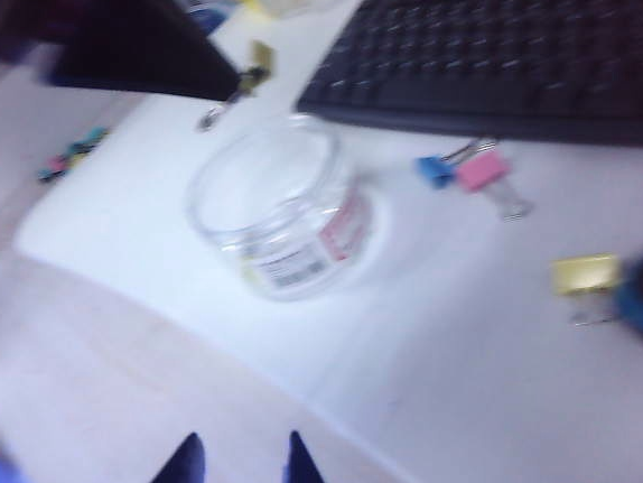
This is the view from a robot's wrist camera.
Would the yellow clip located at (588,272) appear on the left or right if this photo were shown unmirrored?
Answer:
right
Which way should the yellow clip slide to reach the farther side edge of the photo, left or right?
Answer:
left
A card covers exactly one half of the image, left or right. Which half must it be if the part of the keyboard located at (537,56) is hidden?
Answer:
right
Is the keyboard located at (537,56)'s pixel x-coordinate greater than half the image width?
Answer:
yes
